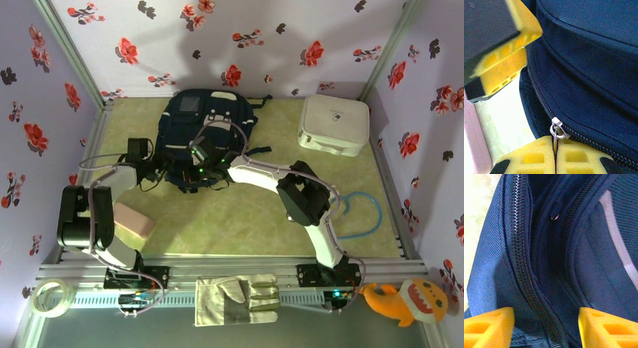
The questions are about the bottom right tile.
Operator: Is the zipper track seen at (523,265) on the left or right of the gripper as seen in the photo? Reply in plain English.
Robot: The zipper track seen at (523,265) lies to the gripper's left.
